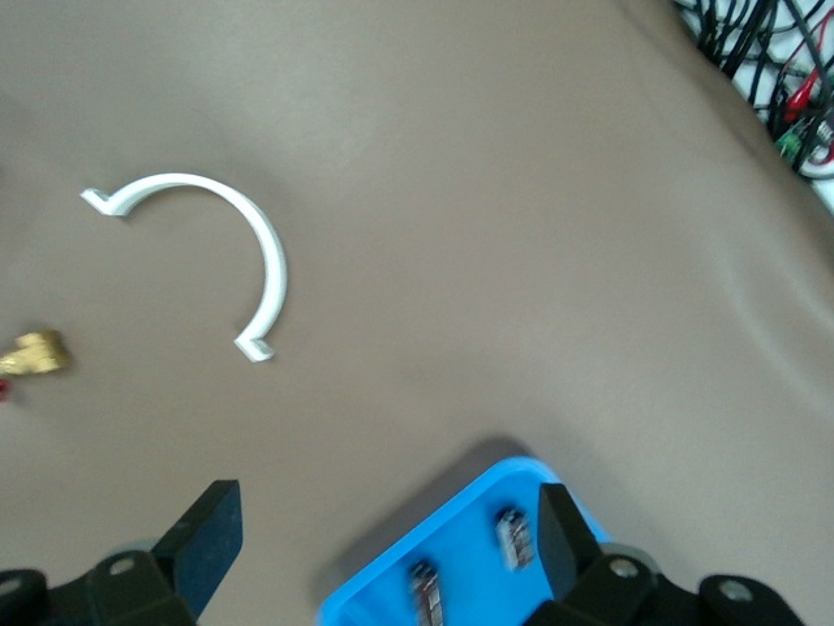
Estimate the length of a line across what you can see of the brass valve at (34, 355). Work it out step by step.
Actual size ≈ 3.6 cm
Edges: (32, 332), (36, 374)
Apparent size = sqrt((36 - 32)^2 + (374 - 332)^2) = 42 px
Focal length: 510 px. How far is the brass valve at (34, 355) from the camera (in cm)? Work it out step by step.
Depth = focal length * actual size / apparent size = 510 * 3.6 / 42 = 43.7 cm
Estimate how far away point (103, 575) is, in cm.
10.1
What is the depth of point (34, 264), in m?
0.44
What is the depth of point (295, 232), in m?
0.44
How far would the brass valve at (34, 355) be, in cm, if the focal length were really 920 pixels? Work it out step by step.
Depth = focal length * actual size / apparent size = 920 * 3.6 / 42 = 78.9 cm
